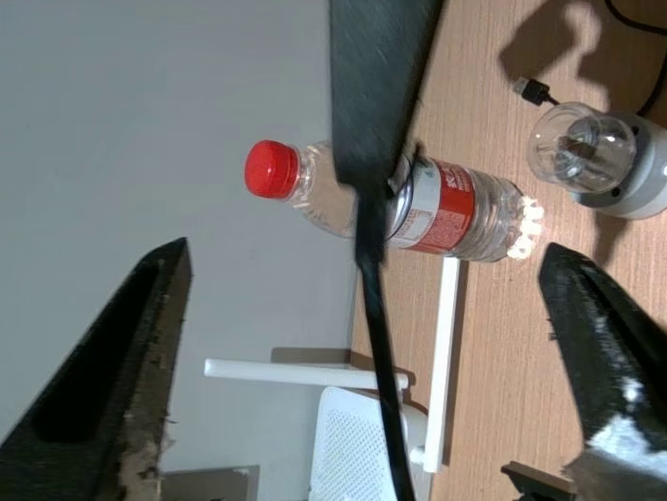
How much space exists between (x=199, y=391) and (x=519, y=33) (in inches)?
16.35

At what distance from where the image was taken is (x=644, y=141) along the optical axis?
36.7 centimetres

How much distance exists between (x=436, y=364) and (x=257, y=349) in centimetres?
16.4

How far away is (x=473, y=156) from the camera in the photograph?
1.832 ft

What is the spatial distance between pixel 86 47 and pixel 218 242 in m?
0.19

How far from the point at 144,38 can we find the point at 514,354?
40.1cm

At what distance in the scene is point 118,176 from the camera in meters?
0.49

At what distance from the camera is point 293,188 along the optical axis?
0.35 metres

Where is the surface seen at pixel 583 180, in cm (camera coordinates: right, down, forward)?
(15.0, -4.2, 36.9)

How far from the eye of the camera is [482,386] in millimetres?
510

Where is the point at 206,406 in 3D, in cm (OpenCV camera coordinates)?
(-11.4, 13.9, 52.5)

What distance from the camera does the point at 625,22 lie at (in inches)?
17.33

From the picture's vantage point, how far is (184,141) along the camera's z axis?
1.721ft

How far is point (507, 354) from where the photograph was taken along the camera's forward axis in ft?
1.61

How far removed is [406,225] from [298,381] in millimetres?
208

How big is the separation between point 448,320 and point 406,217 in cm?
17.1

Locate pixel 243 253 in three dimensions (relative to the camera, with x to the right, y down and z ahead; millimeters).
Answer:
(-83, 4, 551)

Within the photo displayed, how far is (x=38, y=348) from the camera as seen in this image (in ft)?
1.48
